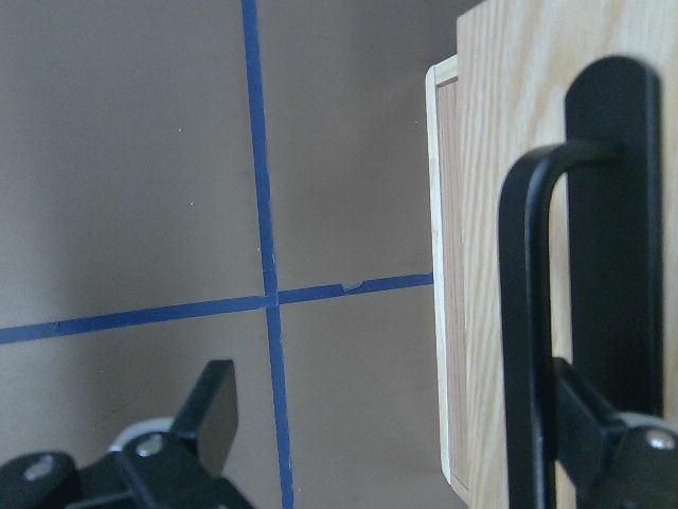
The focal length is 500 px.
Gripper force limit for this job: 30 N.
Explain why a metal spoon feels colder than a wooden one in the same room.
Metal conducts heat away from your hand faster than wood does.
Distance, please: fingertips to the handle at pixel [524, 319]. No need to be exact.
0.05 m
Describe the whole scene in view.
A black handle is mounted on a light wooden panel at the right, with the dark parts of a gripper at the bottom edge. The panel is above a grey-brown surface marked with crossing lines of blue tape.
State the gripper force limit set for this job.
The gripper force limit is 30 N.
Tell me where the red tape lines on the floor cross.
The tape is blue, not red; its lines cross left of the wooden panel.
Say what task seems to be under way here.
Grasping or pulling a handle.
